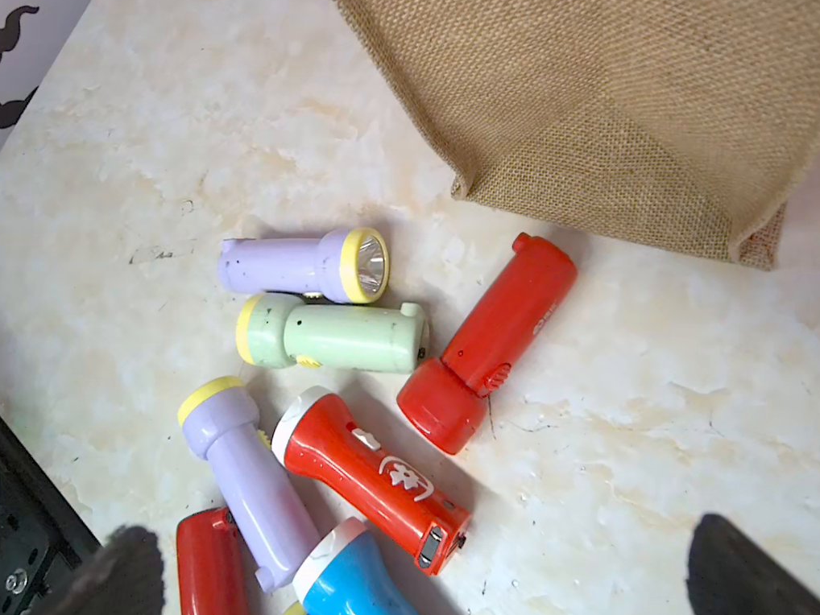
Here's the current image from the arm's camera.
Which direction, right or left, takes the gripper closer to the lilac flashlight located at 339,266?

left

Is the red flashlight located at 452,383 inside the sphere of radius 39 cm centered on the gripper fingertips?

yes

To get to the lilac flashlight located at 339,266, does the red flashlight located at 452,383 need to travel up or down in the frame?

up

